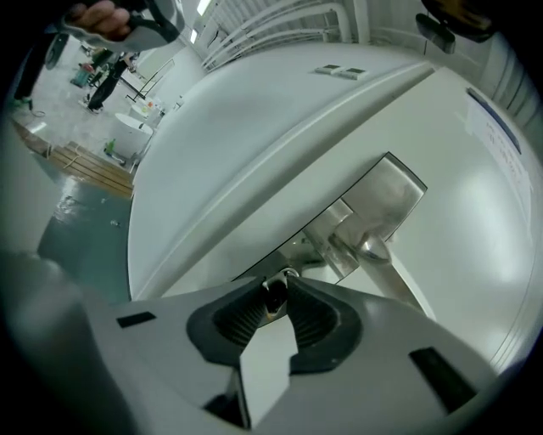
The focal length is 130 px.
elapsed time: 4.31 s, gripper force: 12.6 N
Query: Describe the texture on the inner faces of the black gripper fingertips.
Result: Ridged, with parallel grooves
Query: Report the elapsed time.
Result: The elapsed time is 4.31 s.
Query: What is the depth value of the spot at (x=274, y=297)?
Result: 10.1 centimetres
Query: For this image, is the surface at (x=383, y=166) less than 8 centimetres away from the camera? True or false?
Result: False
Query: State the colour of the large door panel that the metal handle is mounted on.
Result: The door panel is white.
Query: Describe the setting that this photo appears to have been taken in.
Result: It looks like an indoor workshop or lab space, with a large white cabinet-like unit up close.
Query: In three-dimensional space, how far apart are the surface at (x=342, y=124) and the spot at (x=274, y=297)?
Result: 28.4 centimetres
Query: From the camera, how far is the surface at (x=366, y=285)?
Result: 10.9 centimetres
